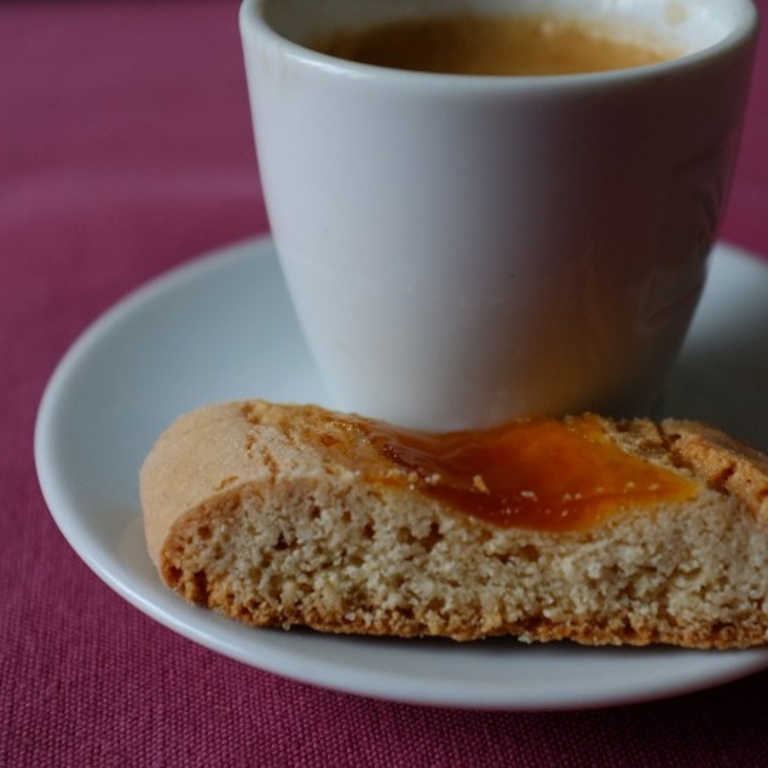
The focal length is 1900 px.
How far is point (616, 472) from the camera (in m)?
0.214
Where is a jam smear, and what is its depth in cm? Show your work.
Location: (530, 470)
Endpoints: (355, 426), (696, 490)
Size in pixels = √((696 − 355)² + (490 − 426)²) = 347 px
Actual size ≈ 3.9 cm
Depth = focal length × actual size ÷ size in pixels = 1900 × 3.9 ÷ 347 = 21.4 cm
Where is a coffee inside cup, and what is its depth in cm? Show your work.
Location: (497, 44)
Endpoints: (311, 44), (678, 50)
Size in pixels = √((678 − 311)² + (50 − 44)²) = 367 px
Actual size ≈ 5.3 cm
Depth = focal length × actual size ÷ size in pixels = 1900 × 5.3 ÷ 367 = 27.4 cm
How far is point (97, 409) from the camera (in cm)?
24.0
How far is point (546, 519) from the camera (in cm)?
20.7
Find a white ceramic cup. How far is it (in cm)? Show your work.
Location: (493, 177)
Endpoints: (292, 299), (755, 24)
Size in pixels = √((755 − 292)² + (299 − 24)²) = 539 px
Actual size ≈ 6.6 cm
Depth = focal length × actual size ÷ size in pixels = 1900 × 6.6 ÷ 539 = 23.3 cm
